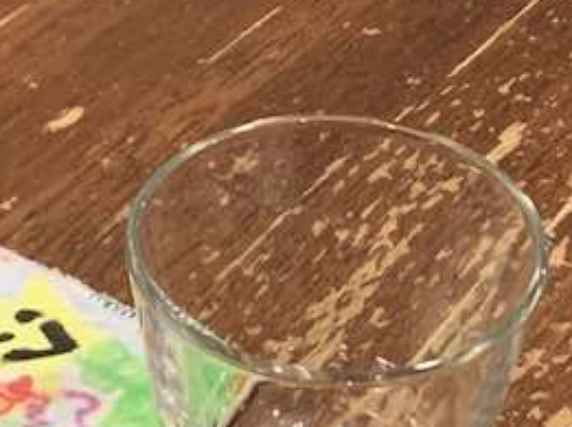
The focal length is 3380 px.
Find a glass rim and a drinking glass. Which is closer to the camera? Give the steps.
Glass rim: pixel (342, 373), depth ≈ 70.5 cm
Drinking glass: pixel (329, 362), depth ≈ 78.6 cm
Comparison: 70.5 < 78.6
Answer: glass rim
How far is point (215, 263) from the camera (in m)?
0.78
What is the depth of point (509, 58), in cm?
91.3
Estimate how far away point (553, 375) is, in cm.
80.6
